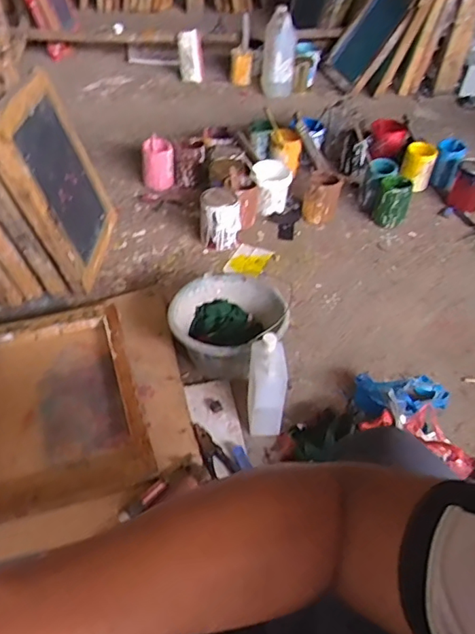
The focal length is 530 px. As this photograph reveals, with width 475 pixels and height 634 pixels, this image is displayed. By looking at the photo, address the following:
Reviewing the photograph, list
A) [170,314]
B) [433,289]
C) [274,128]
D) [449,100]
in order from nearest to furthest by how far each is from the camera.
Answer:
[170,314] → [433,289] → [274,128] → [449,100]

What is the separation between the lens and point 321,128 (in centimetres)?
168.3

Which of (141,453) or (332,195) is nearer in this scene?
(141,453)

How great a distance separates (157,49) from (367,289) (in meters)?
1.499

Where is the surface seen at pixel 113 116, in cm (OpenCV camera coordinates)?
(-44.2, -71.6, 189.3)

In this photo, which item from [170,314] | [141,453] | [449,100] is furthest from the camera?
[449,100]

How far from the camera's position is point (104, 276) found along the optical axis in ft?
4.501

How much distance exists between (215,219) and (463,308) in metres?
0.678

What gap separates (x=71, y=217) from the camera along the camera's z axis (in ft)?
4.110

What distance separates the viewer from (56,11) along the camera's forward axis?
7.116 ft

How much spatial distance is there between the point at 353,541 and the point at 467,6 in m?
2.129

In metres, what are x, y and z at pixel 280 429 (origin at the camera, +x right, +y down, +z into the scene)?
(0.087, 0.227, 1.058)

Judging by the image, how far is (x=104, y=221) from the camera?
4.753 ft

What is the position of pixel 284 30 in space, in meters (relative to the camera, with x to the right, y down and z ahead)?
(0.166, -1.015, 1.887)

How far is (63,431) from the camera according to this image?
3.379 feet

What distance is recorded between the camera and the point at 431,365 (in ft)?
3.829

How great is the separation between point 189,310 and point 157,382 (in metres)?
0.169

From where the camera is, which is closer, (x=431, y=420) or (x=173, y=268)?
(x=431, y=420)

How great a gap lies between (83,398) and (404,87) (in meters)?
1.754

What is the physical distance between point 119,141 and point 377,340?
1155 millimetres

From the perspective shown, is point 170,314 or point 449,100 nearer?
point 170,314

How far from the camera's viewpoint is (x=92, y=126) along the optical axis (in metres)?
1.849

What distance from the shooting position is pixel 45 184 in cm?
118.1
